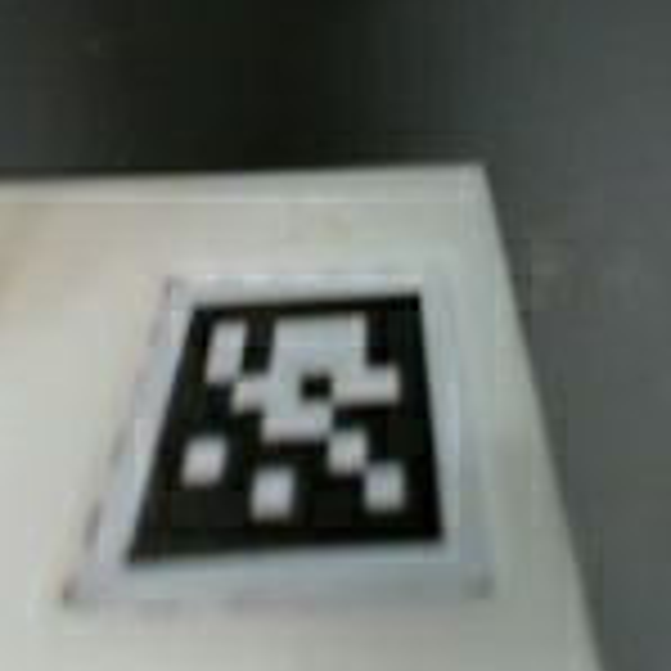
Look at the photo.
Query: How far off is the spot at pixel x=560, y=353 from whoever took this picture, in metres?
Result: 0.131 metres
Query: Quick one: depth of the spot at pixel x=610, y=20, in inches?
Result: 4.3 inches
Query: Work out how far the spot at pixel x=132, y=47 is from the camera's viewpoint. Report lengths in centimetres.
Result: 12.1 centimetres
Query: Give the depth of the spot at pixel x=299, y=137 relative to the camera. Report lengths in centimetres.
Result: 12.3 centimetres
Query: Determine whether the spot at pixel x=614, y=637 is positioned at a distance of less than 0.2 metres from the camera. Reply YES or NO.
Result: YES
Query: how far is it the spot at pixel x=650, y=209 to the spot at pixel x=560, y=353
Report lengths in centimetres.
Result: 2.2 centimetres
